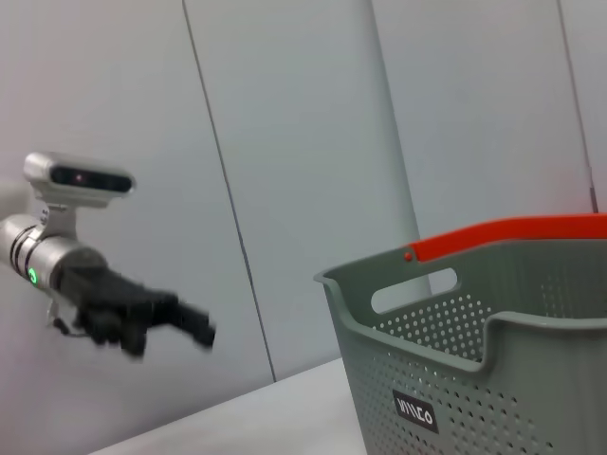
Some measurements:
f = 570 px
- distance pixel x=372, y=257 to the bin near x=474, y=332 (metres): 0.151
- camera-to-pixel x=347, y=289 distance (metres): 0.596
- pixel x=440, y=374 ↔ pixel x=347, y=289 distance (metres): 0.222
